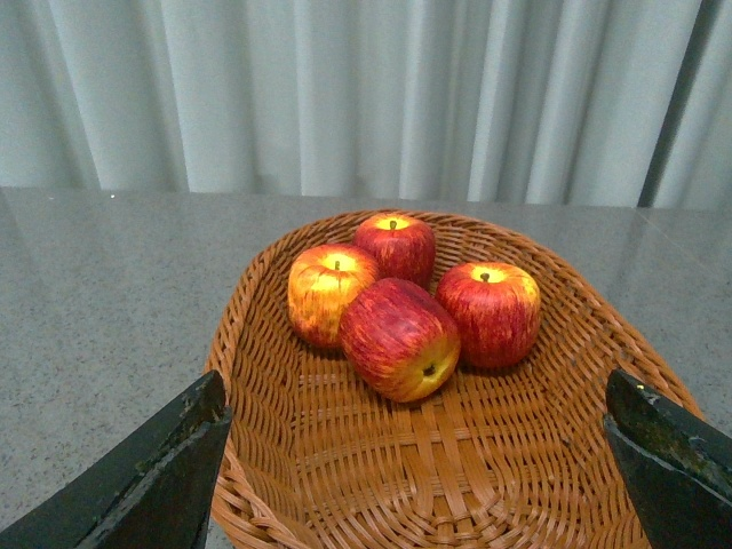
the apple @ (400, 337) distance from lens	25 centimeters
measured distance the apple @ (400, 337) to the wicker basket @ (499, 462)	9 centimeters
the apple @ (400, 337) width across	7 centimeters
estimated depth of the wicker basket @ (499, 462)	25 centimeters
